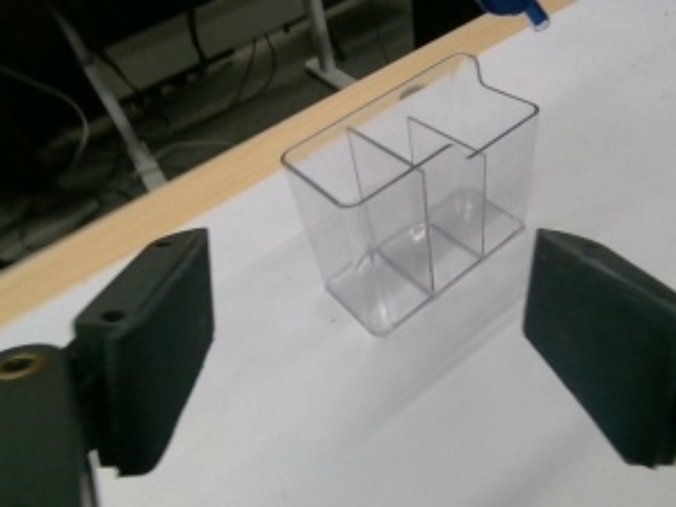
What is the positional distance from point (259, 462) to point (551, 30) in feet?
1.557

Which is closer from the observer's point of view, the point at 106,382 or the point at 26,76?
the point at 106,382

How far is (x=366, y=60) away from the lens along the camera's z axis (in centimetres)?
187.3

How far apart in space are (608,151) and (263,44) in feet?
6.873

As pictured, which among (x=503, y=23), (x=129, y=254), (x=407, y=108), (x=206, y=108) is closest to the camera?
(x=407, y=108)

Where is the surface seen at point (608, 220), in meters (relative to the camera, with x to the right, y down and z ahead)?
(0.170, -0.021, 0.310)

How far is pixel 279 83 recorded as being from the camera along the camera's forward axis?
191.2 cm

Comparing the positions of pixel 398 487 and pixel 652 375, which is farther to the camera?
pixel 398 487

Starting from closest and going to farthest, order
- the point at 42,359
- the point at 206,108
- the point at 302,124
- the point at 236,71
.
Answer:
the point at 42,359 < the point at 302,124 < the point at 206,108 < the point at 236,71

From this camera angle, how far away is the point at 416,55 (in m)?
0.551

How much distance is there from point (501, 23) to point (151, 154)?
1.447 meters

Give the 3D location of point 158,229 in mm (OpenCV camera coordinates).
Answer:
(-154, -21, 423)

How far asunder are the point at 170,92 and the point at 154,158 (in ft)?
1.582

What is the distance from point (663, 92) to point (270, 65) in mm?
1853

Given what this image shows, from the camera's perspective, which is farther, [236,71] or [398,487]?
[236,71]

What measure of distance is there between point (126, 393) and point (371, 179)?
0.697 ft

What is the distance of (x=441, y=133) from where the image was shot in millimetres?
268

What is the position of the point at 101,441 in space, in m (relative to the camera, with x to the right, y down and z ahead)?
(-0.035, 0.028, 0.072)

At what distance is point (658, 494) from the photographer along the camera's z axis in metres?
0.203

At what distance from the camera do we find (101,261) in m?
0.409

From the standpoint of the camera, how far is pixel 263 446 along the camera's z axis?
0.252 meters

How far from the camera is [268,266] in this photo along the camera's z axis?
0.339 m

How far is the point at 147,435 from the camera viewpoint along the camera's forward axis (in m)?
0.075
